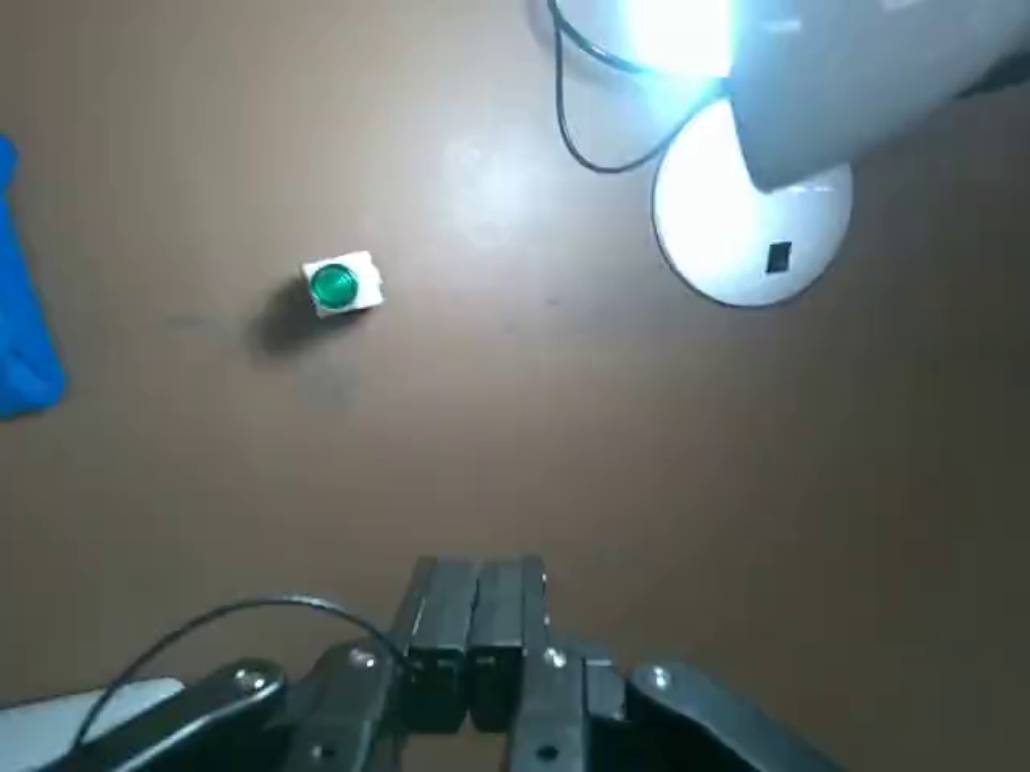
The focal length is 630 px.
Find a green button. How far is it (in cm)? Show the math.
Position in the image: (333, 282)
Edges: (311, 287), (358, 287)
Span in the image = 358 − 311 = 47 px
Real span ≈ 2.3 cm
Depth = focal length × real span / span in the image = 630 × 2.3 / 47 = 30.8 cm
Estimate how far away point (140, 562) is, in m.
0.41
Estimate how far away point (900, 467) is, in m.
0.48
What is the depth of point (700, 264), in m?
0.42
